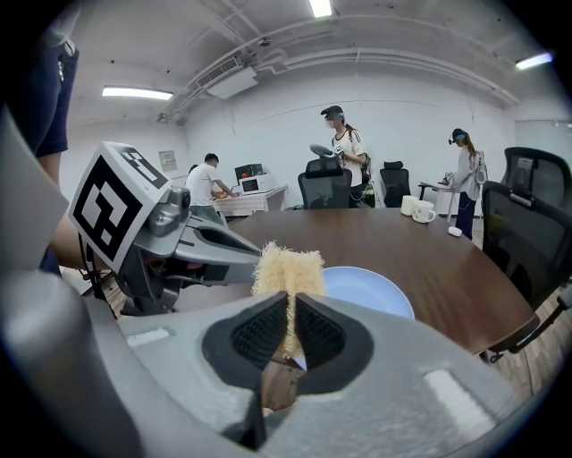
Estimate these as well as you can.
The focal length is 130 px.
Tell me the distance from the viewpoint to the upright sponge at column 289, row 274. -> About 0.12 metres.
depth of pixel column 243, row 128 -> About 2.63 metres.
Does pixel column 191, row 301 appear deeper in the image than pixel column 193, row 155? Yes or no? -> No.
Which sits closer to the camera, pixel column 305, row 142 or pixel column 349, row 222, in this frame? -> Pixel column 349, row 222.
